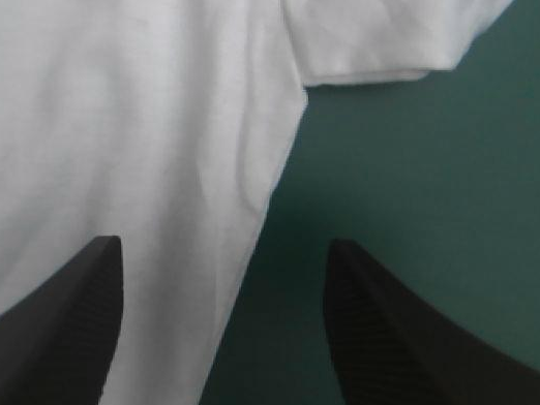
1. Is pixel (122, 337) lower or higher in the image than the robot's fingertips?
In the image, pixel (122, 337) appears lower than the robot's fingertips.
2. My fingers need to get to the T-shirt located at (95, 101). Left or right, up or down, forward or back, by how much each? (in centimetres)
Move 3.7 cm to the left, 3.1 cm up and 4.0 cm forward.
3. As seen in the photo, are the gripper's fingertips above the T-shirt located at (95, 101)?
No.
